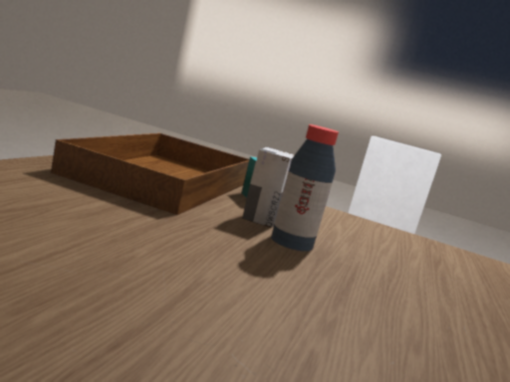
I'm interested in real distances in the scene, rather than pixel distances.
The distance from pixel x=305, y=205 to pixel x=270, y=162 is 7.5 centimeters.
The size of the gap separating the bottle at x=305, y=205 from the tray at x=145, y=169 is 9.3 centimeters.
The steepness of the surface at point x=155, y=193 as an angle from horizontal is 90°.
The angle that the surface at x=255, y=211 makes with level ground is 90°.
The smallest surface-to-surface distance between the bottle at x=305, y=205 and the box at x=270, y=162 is 1.5 centimeters.
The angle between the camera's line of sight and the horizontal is 13°.
